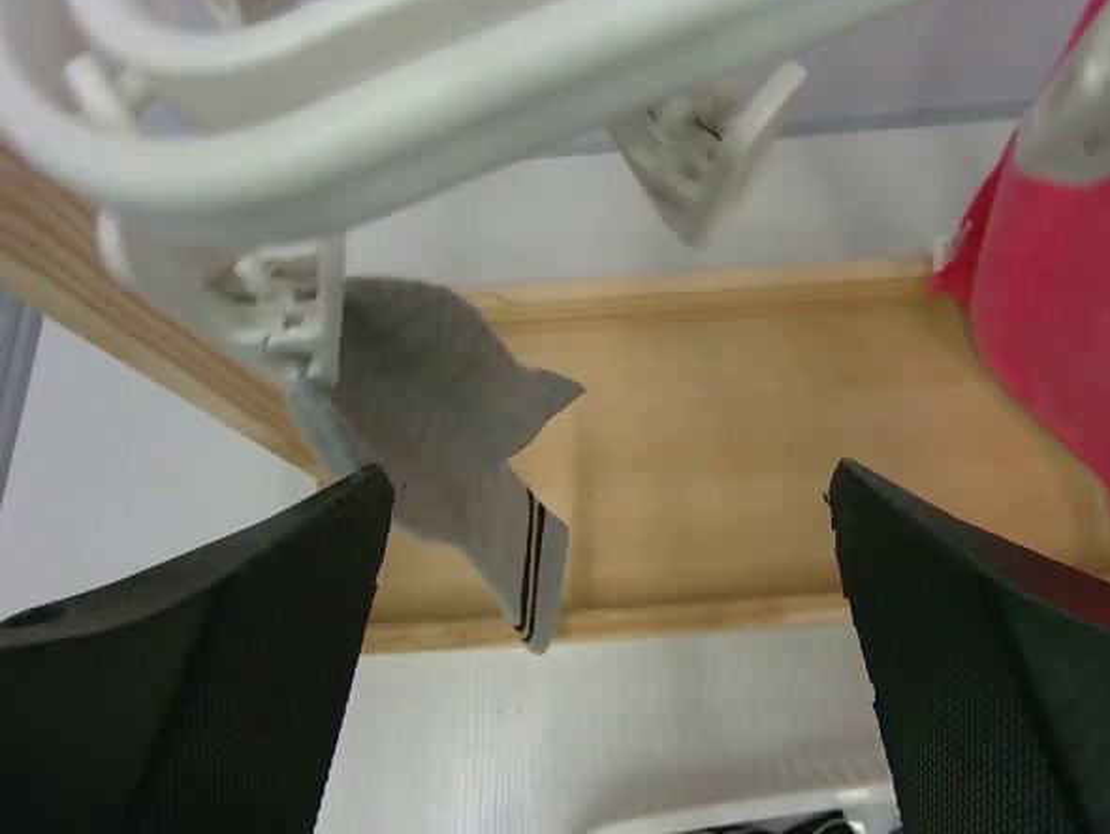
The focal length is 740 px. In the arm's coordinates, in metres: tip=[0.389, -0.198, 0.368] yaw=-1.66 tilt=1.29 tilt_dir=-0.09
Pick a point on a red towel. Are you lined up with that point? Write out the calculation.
Red towel: at (1080, 283)
Where the gripper would land if lowered vertically: (620, 626)
Error right in the image ≈ 0.250 m
Error up in the image ≈ 0.162 m
Image right, in the arm's axes = (cos(yaw), sin(yaw)) = (cos(-1.66), sin(-1.66)) = (-0.089, -0.996)
Image up, in the arm's axes = (-sin(yaw), cos(yaw)) = (0.996, -0.089)
Move = error right × image right + error up × image up = 0.250 × (-0.089, -0.996) + 0.162 × (0.996, -0.089) = (0.139, -0.263) m
Target = tip + move = (0.389, -0.198) + (0.139, -0.263) = (0.528, -0.461) m
Length of the move = √(0.139² + (-0.263)²) = 0.297 m
Lined up (within 0.02 m)? 0.297 ≥ 0.02, so no
